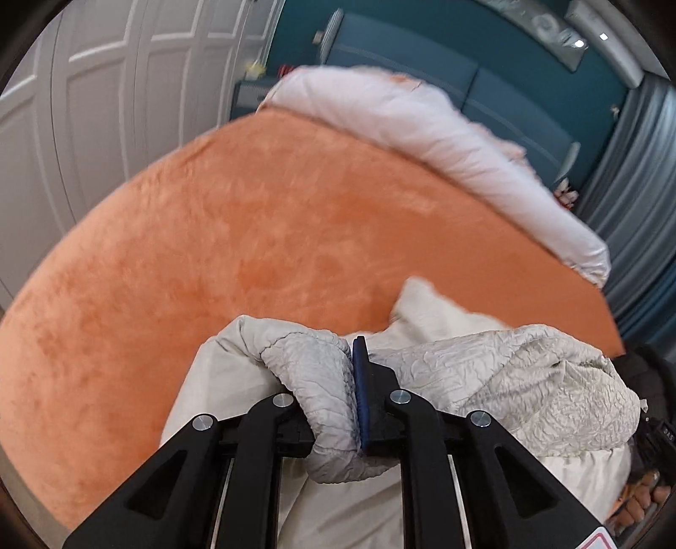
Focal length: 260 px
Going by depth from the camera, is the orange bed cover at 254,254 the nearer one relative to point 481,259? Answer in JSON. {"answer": true}
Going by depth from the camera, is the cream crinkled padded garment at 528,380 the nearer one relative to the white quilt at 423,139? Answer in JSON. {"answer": true}
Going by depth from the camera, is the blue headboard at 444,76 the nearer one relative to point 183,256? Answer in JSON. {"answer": false}
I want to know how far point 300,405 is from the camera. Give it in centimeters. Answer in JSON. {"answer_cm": 8.1}
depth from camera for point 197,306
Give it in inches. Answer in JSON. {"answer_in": 9.7}
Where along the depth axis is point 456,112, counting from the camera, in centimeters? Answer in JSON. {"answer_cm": 103.0}
